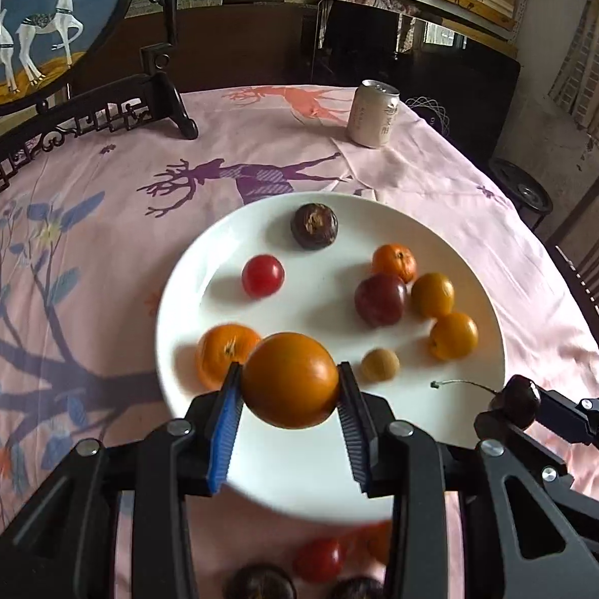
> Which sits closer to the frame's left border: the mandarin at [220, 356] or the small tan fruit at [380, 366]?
The mandarin.
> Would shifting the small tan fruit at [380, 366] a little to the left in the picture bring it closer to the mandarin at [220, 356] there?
Yes.
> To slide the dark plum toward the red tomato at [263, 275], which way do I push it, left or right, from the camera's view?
Left.
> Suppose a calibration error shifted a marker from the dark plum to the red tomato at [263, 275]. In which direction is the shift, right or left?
Left.
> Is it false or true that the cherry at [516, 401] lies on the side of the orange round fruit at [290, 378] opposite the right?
False.
